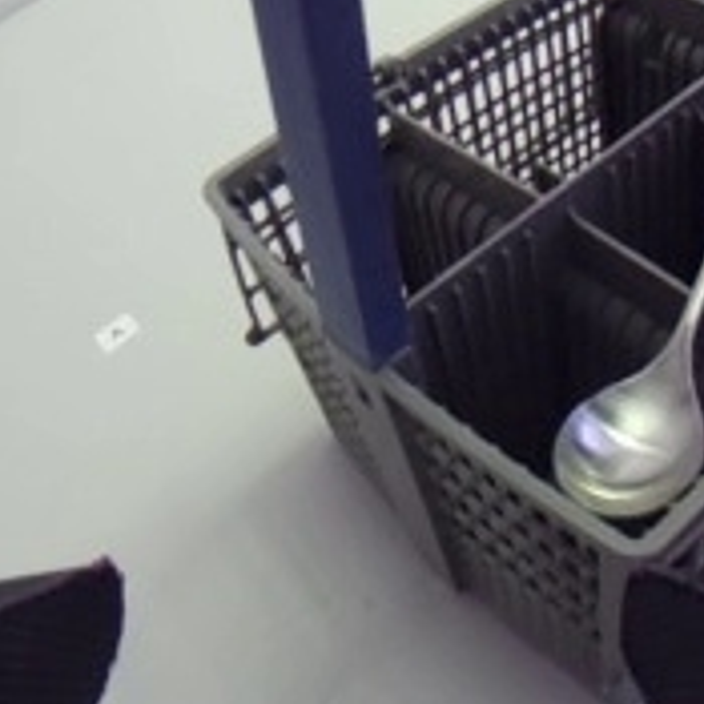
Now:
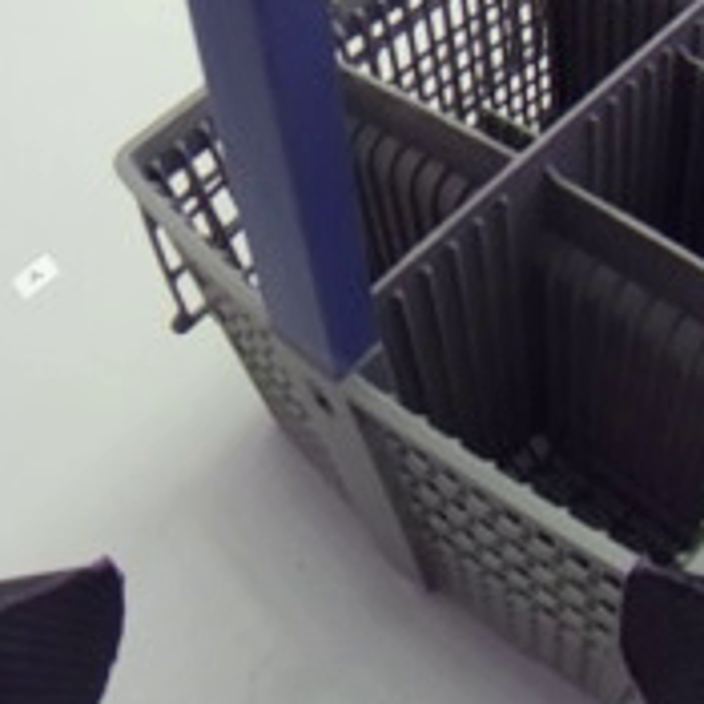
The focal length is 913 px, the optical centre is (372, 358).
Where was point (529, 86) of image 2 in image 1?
[580, 146]
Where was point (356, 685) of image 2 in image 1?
[396, 689]
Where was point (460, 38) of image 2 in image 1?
[515, 99]
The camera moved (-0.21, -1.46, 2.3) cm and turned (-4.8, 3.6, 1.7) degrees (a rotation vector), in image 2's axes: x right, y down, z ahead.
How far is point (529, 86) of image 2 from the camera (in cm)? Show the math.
Same point in image 1: (580, 146)
Lens distortion: too large to triangulate
Depth by eye ≈ 29.0 cm
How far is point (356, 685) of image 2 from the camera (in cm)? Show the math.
Same point in image 1: (396, 689)
Lens distortion: too large to triangulate
Depth by eye ≈ 23.8 cm
